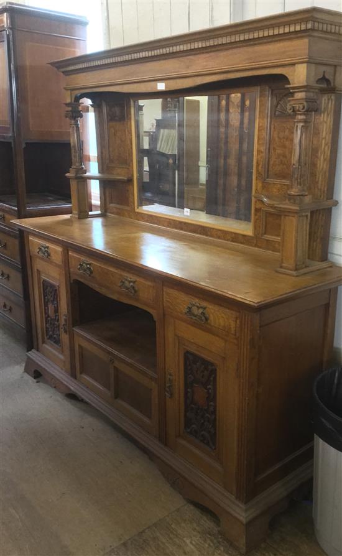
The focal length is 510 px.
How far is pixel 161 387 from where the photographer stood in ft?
6.54

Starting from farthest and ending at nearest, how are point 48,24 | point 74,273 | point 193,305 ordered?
1. point 48,24
2. point 74,273
3. point 193,305

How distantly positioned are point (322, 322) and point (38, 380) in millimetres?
1782

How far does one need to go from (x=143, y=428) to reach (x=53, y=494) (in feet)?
1.44

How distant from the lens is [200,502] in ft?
6.11

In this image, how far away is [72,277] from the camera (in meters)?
2.42

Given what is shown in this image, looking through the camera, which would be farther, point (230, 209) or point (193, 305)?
point (230, 209)

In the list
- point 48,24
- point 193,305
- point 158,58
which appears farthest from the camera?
point 48,24

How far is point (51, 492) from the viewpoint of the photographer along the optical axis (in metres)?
2.04

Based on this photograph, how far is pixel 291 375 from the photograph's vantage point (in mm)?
1755

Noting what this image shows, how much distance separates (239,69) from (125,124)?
990 millimetres

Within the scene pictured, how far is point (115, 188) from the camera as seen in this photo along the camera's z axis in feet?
9.06

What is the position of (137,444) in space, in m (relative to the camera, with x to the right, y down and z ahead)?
(-0.15, 0.72, 2.19)

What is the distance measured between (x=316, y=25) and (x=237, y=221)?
803 millimetres

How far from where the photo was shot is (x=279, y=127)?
185cm

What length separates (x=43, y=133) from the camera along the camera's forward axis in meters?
3.03

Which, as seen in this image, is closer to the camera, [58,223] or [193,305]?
[193,305]

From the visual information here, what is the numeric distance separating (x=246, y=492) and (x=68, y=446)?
95cm

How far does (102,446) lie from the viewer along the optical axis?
2.32 metres

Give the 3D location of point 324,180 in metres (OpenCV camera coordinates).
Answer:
(0.53, -0.34, 1.75)

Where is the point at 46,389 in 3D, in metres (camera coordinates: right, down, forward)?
(-0.70, 0.63, 2.83)

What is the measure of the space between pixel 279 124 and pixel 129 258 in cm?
75

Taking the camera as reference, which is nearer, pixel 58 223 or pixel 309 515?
pixel 309 515
